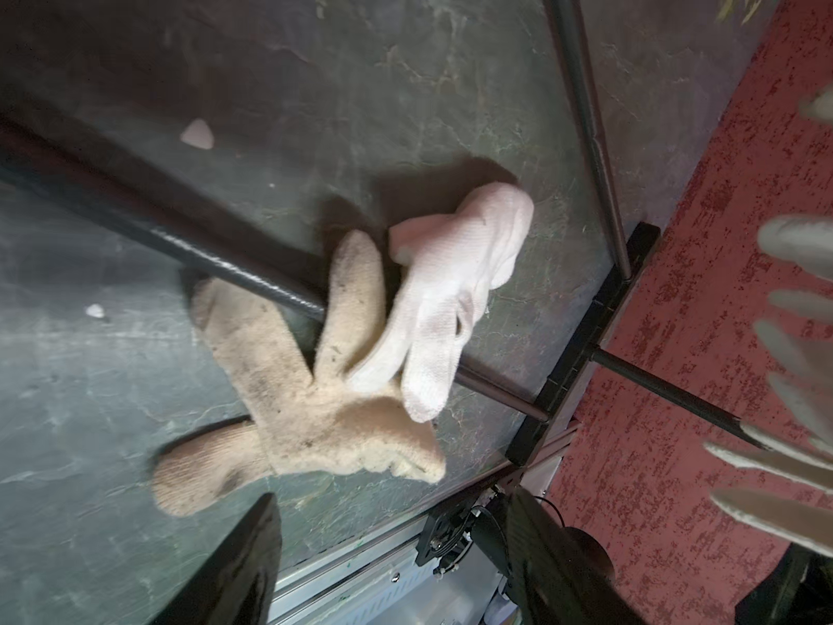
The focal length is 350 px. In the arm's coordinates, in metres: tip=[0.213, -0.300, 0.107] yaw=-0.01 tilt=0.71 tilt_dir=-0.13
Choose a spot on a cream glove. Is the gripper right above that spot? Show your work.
Cream glove: pixel (311, 410)
Going straight down, the gripper lands at: (260, 345)
Gap right in the picture ≈ 0.012 m
Gap up in the picture ≈ -0.038 m
Picture right, in the arm's axes = (cos(yaw), sin(yaw)) = (cos(-0.01), sin(-0.01)) = (1.000, -0.010)
Picture up, in the arm's axes = (-sin(yaw), cos(yaw)) = (0.010, 1.000)
Move = gap right · picture right + gap up · picture up = 0.012 · (1.000, -0.010) + (-0.038) · (0.010, 1.000) = (0.012, -0.038) m
Goal = tip + move = (0.213, -0.300) + (0.012, -0.038) = (0.225, -0.338) m
Distance to move = √(0.012² + (-0.038)²) = 0.040 m
Lined up (within 0.02 m)? 0.040 ≥ 0.02, so no
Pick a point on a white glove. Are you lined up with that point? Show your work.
White glove: pixel (445, 302)
Going straight down, the gripper lands at: (260, 345)
Gap right in the picture ≈ 0.086 m
Gap up in the picture ≈ 0.001 m
Picture right, in the arm's axes = (cos(yaw), sin(yaw)) = (cos(-0.01), sin(-0.01)) = (1.000, -0.010)
Picture up, in the arm's axes = (-sin(yaw), cos(yaw)) = (0.010, 1.000)
Move = gap right · picture right + gap up · picture up = 0.086 · (1.000, -0.010) + 0.001 · (0.010, 1.000) = (0.086, 0.000) m
Goal = tip + move = (0.213, -0.300) + (0.086, 0.000) = (0.299, -0.300) m
Distance to move = √(0.086² + 0.000²) = 0.086 m
Lined up (within 0.02 m)? 0.086 ≥ 0.02, so no
